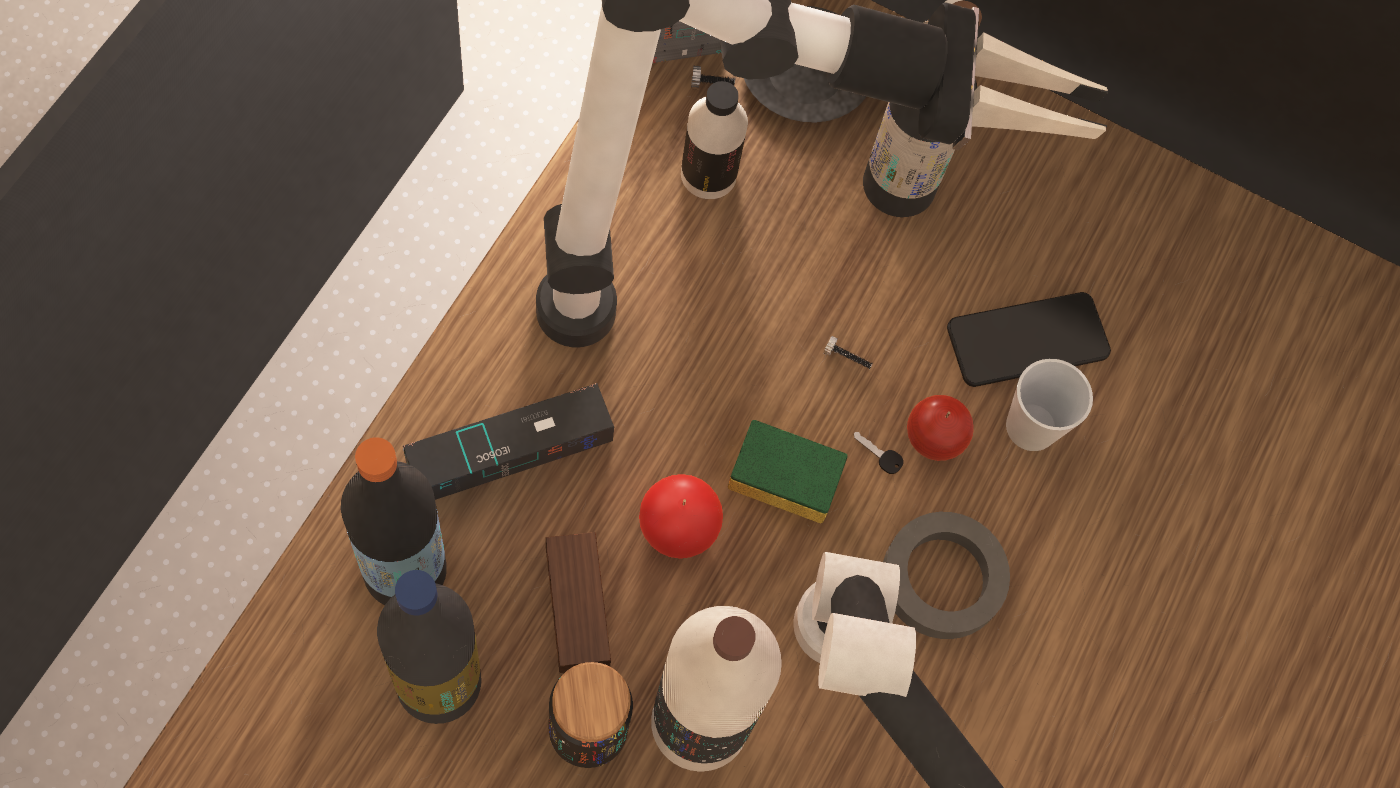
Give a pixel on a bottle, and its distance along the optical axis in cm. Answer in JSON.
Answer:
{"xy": [430, 649], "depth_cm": 135.2}

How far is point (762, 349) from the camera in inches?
67.25

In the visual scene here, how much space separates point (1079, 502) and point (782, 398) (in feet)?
0.99

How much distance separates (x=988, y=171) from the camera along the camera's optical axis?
180.5 centimetres

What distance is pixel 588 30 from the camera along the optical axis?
260.2cm

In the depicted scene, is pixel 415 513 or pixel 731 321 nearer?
pixel 415 513

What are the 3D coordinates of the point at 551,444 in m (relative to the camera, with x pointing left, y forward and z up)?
(0.137, 1.611, -0.047)

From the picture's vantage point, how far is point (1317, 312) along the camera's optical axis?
69.85 inches

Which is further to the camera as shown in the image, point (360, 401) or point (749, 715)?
point (360, 401)

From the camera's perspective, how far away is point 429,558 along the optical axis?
1.49 metres

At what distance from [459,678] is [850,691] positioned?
0.32m

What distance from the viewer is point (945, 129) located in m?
1.38

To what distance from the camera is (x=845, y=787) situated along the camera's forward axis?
5.100 ft

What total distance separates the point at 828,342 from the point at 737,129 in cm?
22.3

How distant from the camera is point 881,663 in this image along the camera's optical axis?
1330 millimetres

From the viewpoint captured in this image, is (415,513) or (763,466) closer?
(415,513)

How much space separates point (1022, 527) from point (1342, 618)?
0.31 m

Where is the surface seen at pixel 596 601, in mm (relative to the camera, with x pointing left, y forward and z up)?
(93, 1572, -186)
